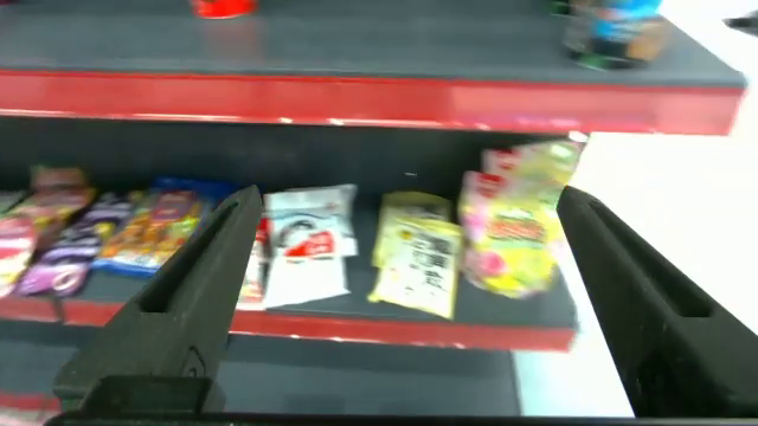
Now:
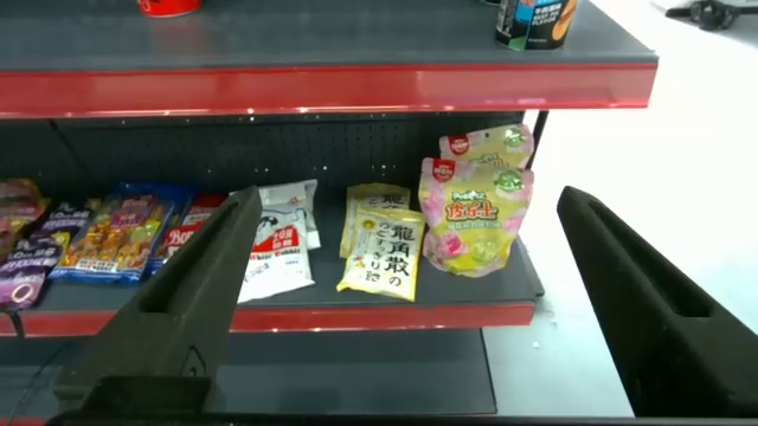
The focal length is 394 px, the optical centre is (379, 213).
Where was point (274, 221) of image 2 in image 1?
[309, 226]
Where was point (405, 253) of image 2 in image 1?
[442, 268]
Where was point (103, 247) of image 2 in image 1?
[142, 241]
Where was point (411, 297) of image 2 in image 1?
[449, 314]
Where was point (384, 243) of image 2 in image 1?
[420, 255]
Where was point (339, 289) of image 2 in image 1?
[372, 300]
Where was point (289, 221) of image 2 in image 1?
[324, 227]
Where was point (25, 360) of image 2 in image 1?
[66, 340]
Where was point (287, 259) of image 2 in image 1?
[321, 266]
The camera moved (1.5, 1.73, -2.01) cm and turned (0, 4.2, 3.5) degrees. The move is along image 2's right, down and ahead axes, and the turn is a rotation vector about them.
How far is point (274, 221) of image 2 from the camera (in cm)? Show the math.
Same point in image 1: (309, 226)
Lens distortion: small
Corrected for the turn = (309, 226) rotated by (0, -4.2, -3.5) degrees = (280, 231)
Parallax in y = 231 − 221 = 10 px
Pixels from centre = 231 − 213 = 18 px
Depth = (focal length × move down − pixels from centre × move ahead) / parallax = (394 × 1.73 − 18 × (-2.01)) / 10 = (681.62 − (-36.18)) / 10 = 717.8 / 10 = 71.8 cm
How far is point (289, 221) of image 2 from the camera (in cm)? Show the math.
Same point in image 1: (324, 227)
Lens distortion: small
Corrected for the turn = (324, 227) rotated by (0, -4.2, -3.5) degrees = (295, 231)
Parallax in y = 231 − 221 = 10 px
Pixels from centre = 231 − 213 = 18 px
Depth = (focal length × move down − pixels from centre × move ahead) / parallax = (394 × 1.73 − 18 × (-2.01)) / 10 = (681.62 − (-36.18)) / 10 = 717.8 / 10 = 71.8 cm
